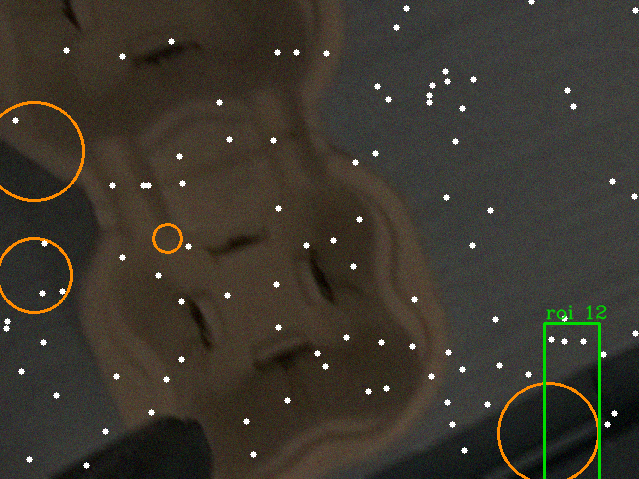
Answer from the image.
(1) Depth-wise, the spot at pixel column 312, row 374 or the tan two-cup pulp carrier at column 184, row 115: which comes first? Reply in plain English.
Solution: The tan two-cup pulp carrier at column 184, row 115 is nearer.
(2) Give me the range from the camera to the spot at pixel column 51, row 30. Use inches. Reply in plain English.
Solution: That's 11.2 in.
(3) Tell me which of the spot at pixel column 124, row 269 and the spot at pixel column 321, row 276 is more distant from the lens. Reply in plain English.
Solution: The spot at pixel column 321, row 276 is the more distant one.
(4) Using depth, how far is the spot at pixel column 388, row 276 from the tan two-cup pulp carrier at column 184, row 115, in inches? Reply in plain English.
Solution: Approximately 3.1 in.
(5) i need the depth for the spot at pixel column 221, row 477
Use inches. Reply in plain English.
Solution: I'd estimate 11.5 in.
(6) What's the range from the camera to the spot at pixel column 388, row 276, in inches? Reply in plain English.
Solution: About 11.5 in.
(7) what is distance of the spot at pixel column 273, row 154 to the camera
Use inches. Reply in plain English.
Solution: About 10.9 in.
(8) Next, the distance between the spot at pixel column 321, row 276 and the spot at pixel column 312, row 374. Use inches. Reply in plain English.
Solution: That's roughly 1.4 in.
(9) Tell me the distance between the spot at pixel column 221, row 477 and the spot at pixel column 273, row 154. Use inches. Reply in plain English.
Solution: Around 4.1 in, point to point.
